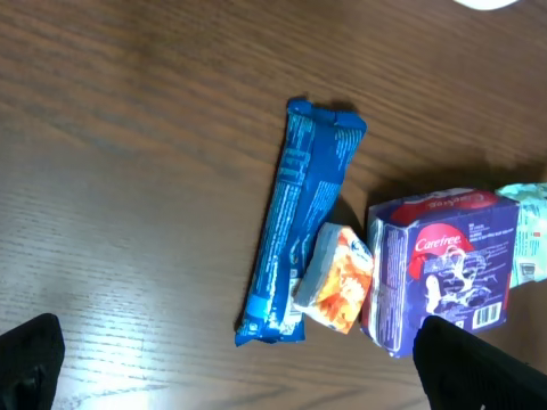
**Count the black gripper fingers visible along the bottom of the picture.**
There are two black gripper fingers.

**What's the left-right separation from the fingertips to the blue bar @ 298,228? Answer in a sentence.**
The off-center distance of the blue bar @ 298,228 from the gripper centerline is 4.7 centimetres right.

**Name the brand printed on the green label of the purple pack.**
The label on the purple pack is red, not green, and it reads Carefree.

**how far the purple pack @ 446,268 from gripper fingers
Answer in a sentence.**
The separation between the fingertips and the purple pack @ 446,268 measures 25.2 centimetres.

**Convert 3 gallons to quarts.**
12 quarts

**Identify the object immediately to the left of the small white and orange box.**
It is a long item in a shiny blue wrapper with printed text.

